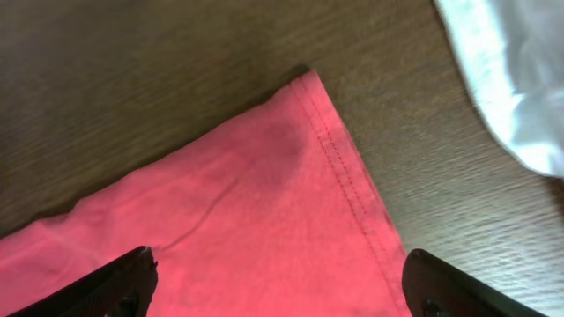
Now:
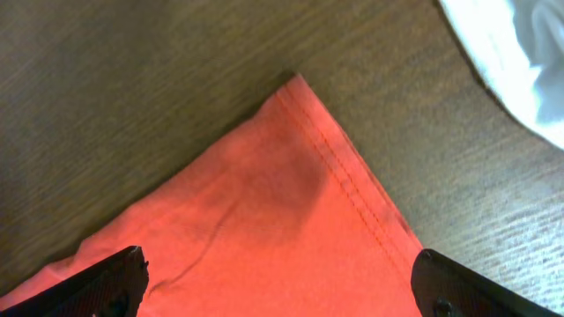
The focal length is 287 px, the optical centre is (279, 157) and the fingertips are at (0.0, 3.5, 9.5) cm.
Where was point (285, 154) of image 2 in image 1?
[290, 140]
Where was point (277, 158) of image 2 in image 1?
[282, 143]
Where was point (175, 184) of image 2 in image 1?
[181, 156]
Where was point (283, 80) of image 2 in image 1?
[298, 73]
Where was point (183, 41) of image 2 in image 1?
[207, 23]
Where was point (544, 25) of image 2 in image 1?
[528, 60]
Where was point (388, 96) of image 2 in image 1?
[389, 101]
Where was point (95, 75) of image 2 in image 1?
[111, 42]
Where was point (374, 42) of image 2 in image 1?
[384, 52]
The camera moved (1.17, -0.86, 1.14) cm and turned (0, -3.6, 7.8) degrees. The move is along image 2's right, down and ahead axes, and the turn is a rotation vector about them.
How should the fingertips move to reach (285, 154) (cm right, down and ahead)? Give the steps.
In image 1: (290, 140)
Lens distortion: small
Without the rotation = (290, 140) rotated by (0, 3.6, -7.8) degrees = (306, 137)
Disparity in x = 306 - 285 = 21 px
Pixels from centre = 306 - 279 = 27 px
Depth = (focal length * move right - pixels from centre * move ahead) / disparity = (287 * 1.17 - 27 * 1.14) / 21 = (335.79 - 30.78) / 21 = 305.01 / 21 = 14.5 cm
Right of the camera = (x - centre x) * depth / focal length = (285 - 279) * 14.5 / 287 = 0.3 cm
Down from the camera = (y - centre y) * depth / focal length = (154 - 157) * 14.5 / 287 = -0.2 cm
From the fingertips = (right, down, depth) - fingertips = (0.3, -0.2, 14.5) - (0.0, 3.5, 9.5) = (0.3, -3.7, 5.0) cm
Would the fingertips close on that exact spot? no
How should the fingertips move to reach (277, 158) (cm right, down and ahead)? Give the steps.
In image 1: (282, 143)
Lens distortion: small
Without the rotation = (282, 143) rotated by (0, 3.6, -7.8) degrees = (298, 141)
Disparity in x = 298 - 277 = 21 px
Pixels from centre = 298 - 279 = 19 px
Depth = (focal length * move right - pixels from centre * move ahead) / disparity = (287 * 1.17 - 19 * 1.14) / 21 = (335.79 - 21.66) / 21 = 314.13 / 21 = 15.0 cm
Right of the camera = (x - centre x) * depth / focal length = (277 - 279) * 15.0 / 287 = -0.1 cm
Down from the camera = (y - centre y) * depth / focal length = (158 - 157) * 15.0 / 287 = 0.1 cm
From the fingertips = (right, down, depth) - fingertips = (-0.1, 0.1, 15.0) - (0.0, 3.5, 9.5) = (-0.1, -3.4, 5.5) cm
Would the fingertips close on that exact spot? no
